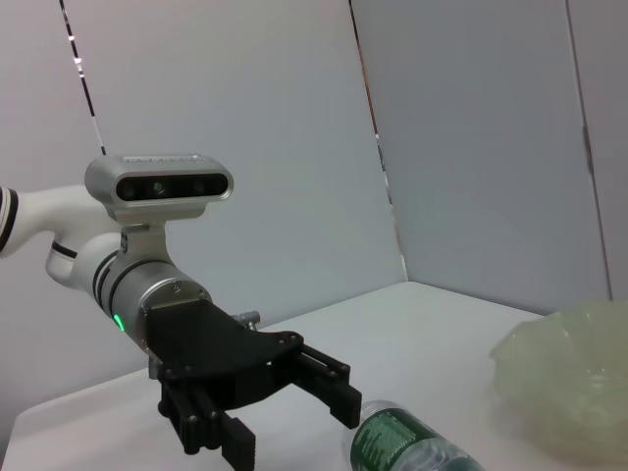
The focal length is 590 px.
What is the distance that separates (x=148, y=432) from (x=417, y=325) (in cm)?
34.4

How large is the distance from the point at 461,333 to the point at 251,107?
1.433ft

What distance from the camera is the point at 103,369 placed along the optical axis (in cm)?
81.1

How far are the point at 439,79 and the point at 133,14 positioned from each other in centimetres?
41.4

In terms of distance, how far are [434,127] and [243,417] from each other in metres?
0.453

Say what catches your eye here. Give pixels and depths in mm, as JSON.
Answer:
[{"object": "bottle", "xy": [412, 447], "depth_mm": 372}, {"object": "fruit plate", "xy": [568, 384], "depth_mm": 504}]

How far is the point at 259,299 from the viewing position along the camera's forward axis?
892mm

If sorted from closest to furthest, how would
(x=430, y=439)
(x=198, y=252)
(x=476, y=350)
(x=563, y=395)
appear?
(x=430, y=439), (x=563, y=395), (x=476, y=350), (x=198, y=252)

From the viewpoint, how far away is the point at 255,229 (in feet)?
2.896

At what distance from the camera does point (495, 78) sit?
677 mm

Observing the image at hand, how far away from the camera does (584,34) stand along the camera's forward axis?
0.553 m

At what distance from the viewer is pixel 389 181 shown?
0.957 m

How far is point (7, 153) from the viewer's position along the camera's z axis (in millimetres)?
753

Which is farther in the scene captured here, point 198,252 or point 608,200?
point 198,252

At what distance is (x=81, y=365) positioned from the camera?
0.801 metres

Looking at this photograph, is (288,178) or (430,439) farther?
(288,178)

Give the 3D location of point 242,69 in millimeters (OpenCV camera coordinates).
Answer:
(-112, -242, 862)

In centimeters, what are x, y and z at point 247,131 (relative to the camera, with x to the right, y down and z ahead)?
(-10.7, -15.3, 86.9)
